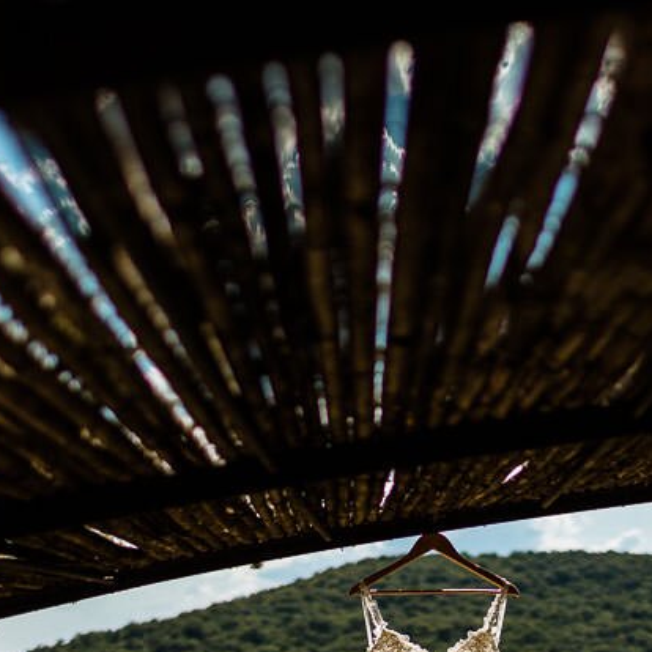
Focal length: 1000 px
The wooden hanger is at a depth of 2.78 m.
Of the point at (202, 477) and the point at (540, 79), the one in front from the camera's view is the point at (540, 79).
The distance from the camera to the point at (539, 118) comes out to 1.15 m.
